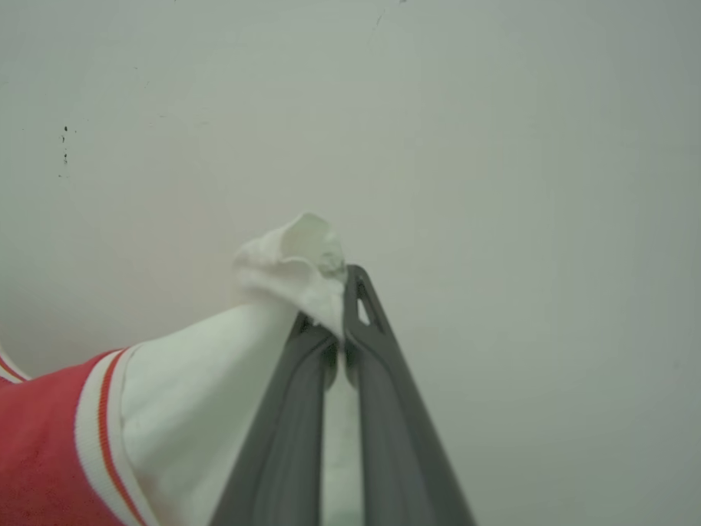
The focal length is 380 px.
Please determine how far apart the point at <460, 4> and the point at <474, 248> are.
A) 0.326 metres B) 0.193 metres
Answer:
B)
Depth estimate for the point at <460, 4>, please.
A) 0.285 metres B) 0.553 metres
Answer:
A)
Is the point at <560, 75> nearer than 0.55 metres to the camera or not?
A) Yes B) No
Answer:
A)
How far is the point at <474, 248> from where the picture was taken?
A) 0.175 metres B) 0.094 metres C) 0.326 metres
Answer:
C)
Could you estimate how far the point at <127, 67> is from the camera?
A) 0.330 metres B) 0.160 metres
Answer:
A)
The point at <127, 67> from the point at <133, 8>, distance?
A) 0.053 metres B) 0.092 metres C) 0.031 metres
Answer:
A)
